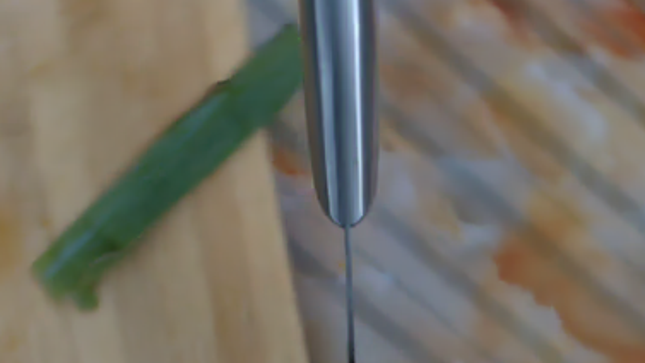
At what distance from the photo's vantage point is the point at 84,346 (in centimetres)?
35.3

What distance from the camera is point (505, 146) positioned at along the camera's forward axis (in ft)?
1.211

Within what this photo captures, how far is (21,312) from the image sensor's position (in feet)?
1.153

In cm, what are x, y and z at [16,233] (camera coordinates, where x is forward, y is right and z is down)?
(34.9, -13.5, 2.3)

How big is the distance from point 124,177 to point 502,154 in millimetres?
176

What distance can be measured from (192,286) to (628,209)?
0.696ft

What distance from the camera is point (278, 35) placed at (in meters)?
0.348

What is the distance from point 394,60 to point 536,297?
0.134 metres

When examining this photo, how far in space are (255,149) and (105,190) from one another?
0.069 meters

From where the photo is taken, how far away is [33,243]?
350 mm

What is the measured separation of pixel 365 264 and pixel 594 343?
0.120 m

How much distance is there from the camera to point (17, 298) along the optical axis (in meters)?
0.351

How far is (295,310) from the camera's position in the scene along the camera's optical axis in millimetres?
356

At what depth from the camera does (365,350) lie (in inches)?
14.64

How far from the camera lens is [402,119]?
1.204ft

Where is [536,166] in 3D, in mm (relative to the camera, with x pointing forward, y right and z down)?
(370, 104, -7)

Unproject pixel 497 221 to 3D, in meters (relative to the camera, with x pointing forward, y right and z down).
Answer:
(0.371, 0.085, 0.020)

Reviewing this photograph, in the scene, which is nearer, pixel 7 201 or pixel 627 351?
pixel 7 201

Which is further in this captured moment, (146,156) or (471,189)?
(471,189)

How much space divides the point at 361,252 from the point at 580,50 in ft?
0.471

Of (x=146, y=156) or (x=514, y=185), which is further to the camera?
(x=514, y=185)
